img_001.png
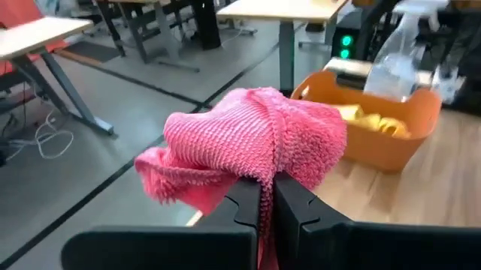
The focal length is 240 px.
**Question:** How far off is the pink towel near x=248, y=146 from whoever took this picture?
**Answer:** 98 mm.

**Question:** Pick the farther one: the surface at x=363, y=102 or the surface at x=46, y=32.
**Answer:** The surface at x=46, y=32.

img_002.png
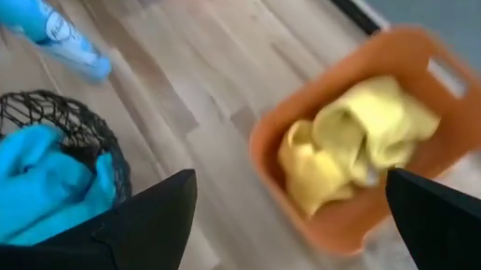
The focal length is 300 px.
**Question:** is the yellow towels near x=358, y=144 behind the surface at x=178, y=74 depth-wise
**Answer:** Nope.

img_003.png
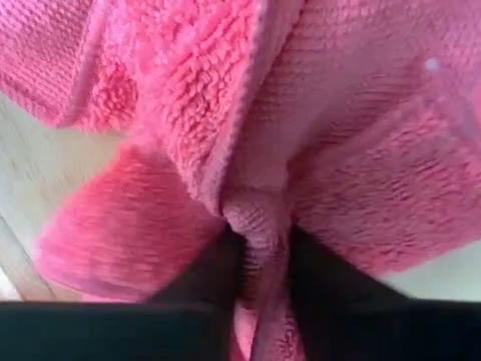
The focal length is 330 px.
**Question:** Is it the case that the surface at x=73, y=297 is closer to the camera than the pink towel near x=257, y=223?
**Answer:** Nope.

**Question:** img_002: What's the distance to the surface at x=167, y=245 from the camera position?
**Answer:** 85 mm.

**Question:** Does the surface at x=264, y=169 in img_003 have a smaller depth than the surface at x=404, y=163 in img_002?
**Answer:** Yep.

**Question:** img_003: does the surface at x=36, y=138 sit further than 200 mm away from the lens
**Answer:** Nope.

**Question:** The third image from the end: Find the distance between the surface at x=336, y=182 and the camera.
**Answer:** 514 mm.

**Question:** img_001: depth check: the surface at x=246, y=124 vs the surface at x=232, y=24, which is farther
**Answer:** The surface at x=232, y=24.

